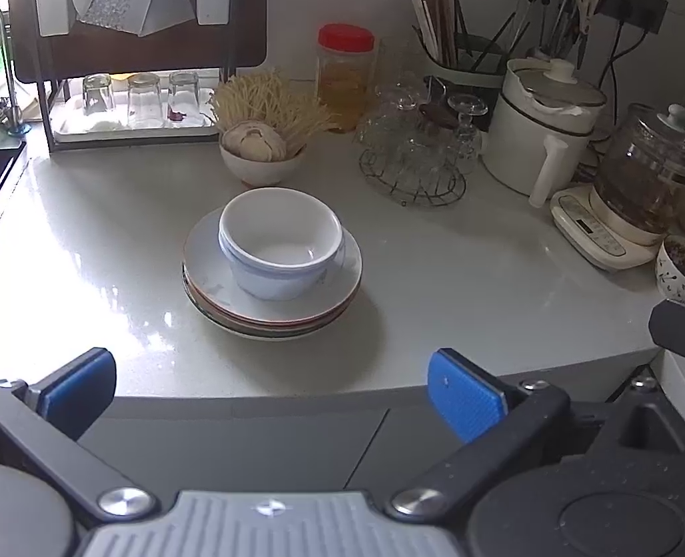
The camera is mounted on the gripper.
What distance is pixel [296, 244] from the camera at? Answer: 54.7 centimeters
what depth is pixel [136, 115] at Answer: 72.3 centimeters
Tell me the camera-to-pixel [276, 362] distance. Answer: 48.4 centimeters
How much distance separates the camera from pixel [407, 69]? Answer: 79.5 centimeters
